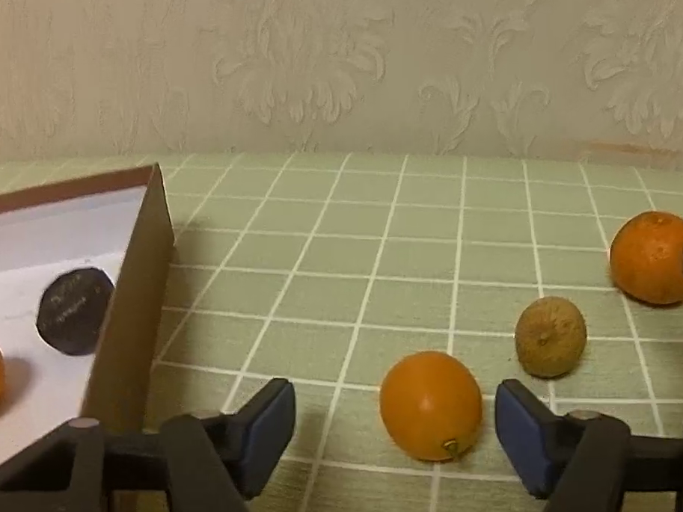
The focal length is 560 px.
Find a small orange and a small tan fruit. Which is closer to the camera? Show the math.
Small orange: pixel (430, 401), depth ≈ 15.7 cm
Small tan fruit: pixel (550, 330), depth ≈ 18.7 cm
Comparison: 15.7 < 18.7
Closer: small orange
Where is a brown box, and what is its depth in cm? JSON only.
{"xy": [10, 235], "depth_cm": 25.0}
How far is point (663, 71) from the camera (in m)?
0.341
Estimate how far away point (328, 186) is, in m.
0.328
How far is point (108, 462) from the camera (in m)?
0.083
